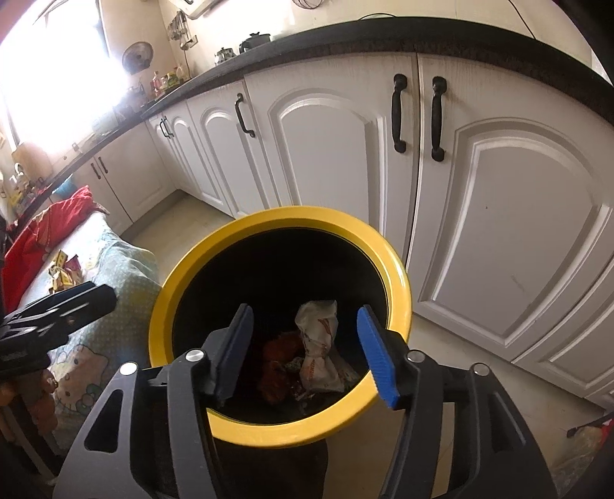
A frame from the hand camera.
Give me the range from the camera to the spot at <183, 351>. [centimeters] Its depth is about 22.4 cm.
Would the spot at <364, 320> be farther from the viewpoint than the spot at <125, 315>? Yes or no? no
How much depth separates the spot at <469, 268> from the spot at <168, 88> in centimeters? Estimated 85.1 cm.
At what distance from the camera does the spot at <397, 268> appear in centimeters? Looks like 20.3 cm.
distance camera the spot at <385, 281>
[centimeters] Somewhere near 21.3 cm.
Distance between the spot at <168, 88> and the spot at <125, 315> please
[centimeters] Just about 184.5 cm.
